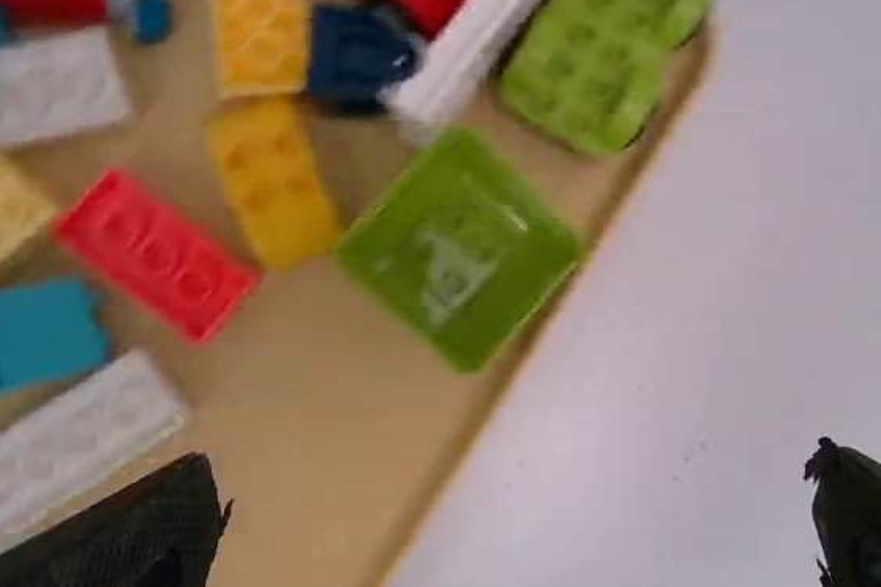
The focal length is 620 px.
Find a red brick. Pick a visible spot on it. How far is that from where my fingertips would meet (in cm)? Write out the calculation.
Where the fingertips would meet: pixel (518, 485), depth ≈ 9.5 cm
Red brick: pixel (157, 251), depth ≈ 22.3 cm
Ahead = object depth - fingertip depth = 22.3 - 9.5 = 12.8 cm
Right of the fingertips ≈ -13.1 cm
Down from the fingertips ≈ -3.8 cm
Distance = sqrt(ahead^2 + right^2 + down^2) = sqrt(12.8^2 + (-13.1)^2 + (-3.8)^2) = 18.7 cm
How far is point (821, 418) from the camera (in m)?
0.287
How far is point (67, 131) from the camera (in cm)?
21.7
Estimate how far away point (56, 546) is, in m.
0.065
